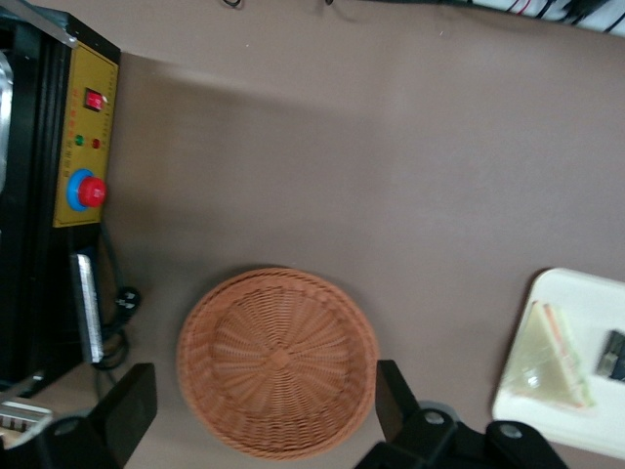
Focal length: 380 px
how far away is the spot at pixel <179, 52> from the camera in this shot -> Somewhere near 55.0 centimeters.
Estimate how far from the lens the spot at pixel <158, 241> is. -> Around 58.7 centimeters.
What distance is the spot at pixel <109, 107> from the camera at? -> The spot at pixel <109, 107> sits about 54.2 centimeters away.
